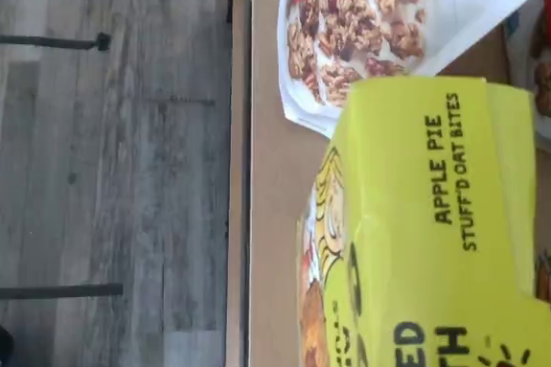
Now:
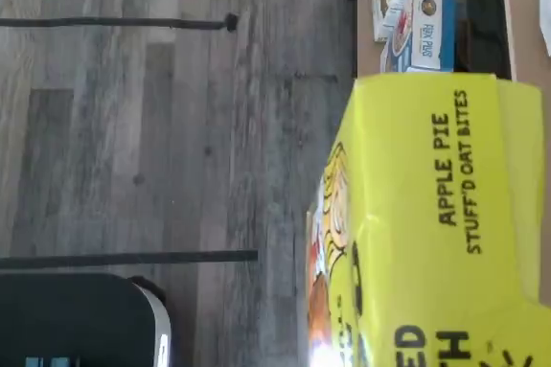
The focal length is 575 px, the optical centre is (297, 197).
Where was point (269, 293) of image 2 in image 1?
[134, 329]
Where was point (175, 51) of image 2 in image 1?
[40, 70]
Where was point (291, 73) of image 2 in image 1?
[167, 96]
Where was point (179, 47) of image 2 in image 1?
[45, 66]
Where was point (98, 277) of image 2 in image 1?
out of view
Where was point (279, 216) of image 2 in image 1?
[148, 246]
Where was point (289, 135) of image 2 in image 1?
[163, 161]
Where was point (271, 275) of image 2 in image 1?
[137, 310]
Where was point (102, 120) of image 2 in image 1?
out of view
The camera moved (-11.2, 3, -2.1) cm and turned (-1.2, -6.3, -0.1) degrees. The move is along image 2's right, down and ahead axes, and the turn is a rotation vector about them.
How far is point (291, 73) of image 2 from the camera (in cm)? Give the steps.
Match in image 1: (167, 96)
Lens distortion: small
With the camera's turn undone = (167, 96) rotated by (1.2, 6.3, 0.1) degrees = (232, 85)
Shift in x = 232 − 291 = -59 px
Pixels from centre = 232 − 297 = -65 px
Depth = (focal length × move right − pixels from centre × move ahead) / shift = (575 × (-11.2) − (-65) × (-2.1)) / (-59) = (-6440 − 136.5) / (-59) = -6576.5 / (-59) = 111.5 cm
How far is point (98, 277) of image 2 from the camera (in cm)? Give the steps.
Match in image 1: out of view, so can't triangulate
Depth ≈ 66.8 cm
